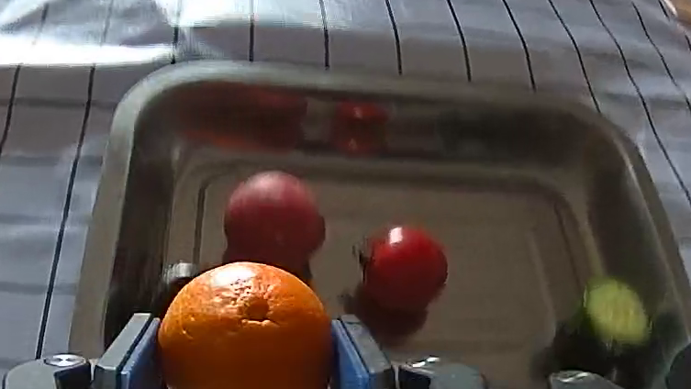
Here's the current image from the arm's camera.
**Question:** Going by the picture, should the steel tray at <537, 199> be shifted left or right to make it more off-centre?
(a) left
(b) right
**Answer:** b

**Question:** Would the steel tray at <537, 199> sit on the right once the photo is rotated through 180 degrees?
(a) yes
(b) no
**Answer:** b

